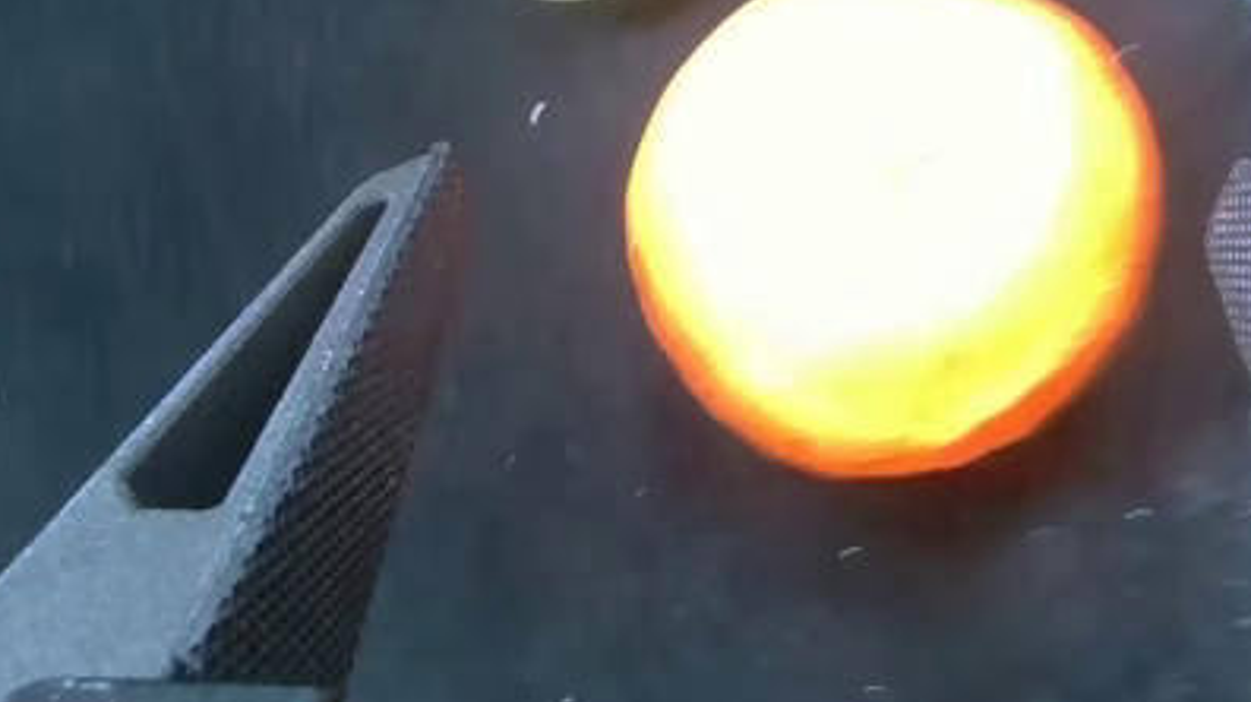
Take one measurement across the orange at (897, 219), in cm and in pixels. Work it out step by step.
Actual size ≈ 7.1 cm
Opposite edges: (627, 219), (1157, 219)
Size in pixels = 1157 - 627 = 530 px
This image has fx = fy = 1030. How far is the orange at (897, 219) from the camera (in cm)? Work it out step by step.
Distance from the camera = focal length × actual size / size in pixels = 1030 × 7.1 / 530 = 13.8 cm
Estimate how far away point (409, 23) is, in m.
0.21
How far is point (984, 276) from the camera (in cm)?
12.7
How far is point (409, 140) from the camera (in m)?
0.20
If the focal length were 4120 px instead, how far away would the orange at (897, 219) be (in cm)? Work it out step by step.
Distance from the camera = focal length × actual size / size in pixels = 4120 × 7.1 / 530 = 55.2 cm
